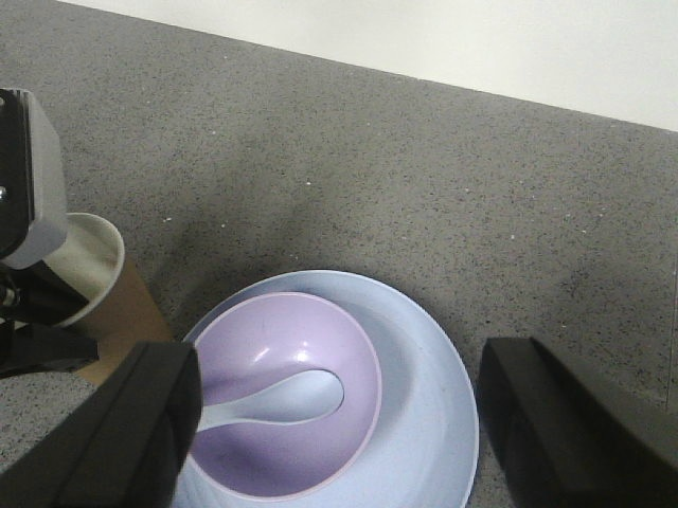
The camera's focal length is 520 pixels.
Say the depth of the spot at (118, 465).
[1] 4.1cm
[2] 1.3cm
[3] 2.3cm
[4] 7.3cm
[4]
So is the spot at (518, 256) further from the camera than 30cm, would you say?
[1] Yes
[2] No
[1]
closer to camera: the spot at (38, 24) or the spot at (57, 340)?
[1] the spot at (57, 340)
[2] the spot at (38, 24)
[1]
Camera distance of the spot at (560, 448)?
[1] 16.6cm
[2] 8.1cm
[2]
